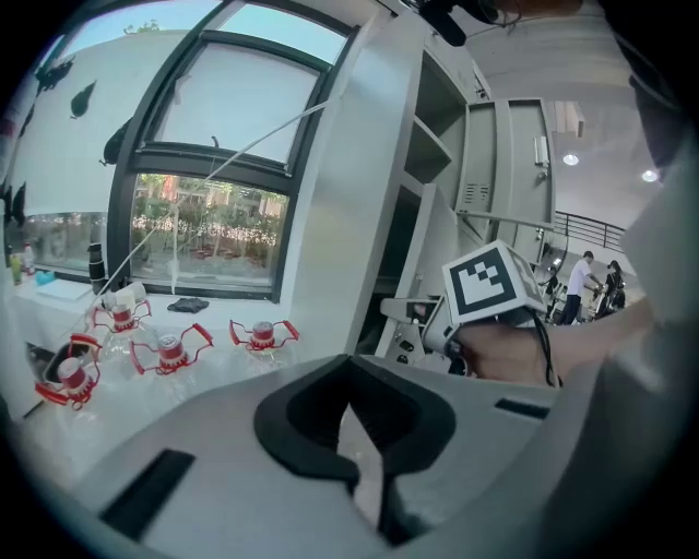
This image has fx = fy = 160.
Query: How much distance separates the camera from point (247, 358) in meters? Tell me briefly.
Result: From where the picture was taken, point (247, 358) is about 0.389 meters away.
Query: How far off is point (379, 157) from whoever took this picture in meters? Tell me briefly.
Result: In this image, the depth of point (379, 157) is roughly 0.276 meters.
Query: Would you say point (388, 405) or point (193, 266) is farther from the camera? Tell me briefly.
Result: Comparing how far point (388, 405) and point (193, 266) are from the camera, the farther is point (193, 266).
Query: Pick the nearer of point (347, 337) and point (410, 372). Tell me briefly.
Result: Point (347, 337) and point (410, 372) differ in depth, and the closer of them is point (410, 372).
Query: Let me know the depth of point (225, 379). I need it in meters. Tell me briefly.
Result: The distance between the lens and point (225, 379) is 0.300 meters.
